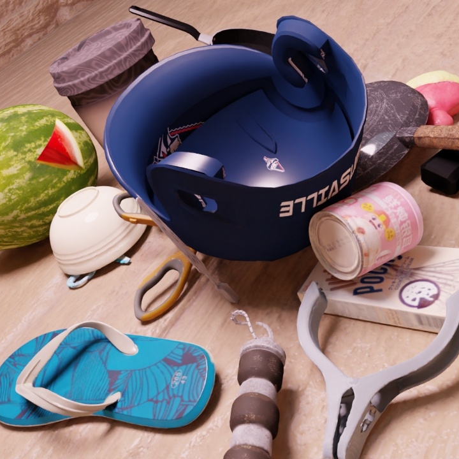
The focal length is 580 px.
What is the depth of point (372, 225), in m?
0.485
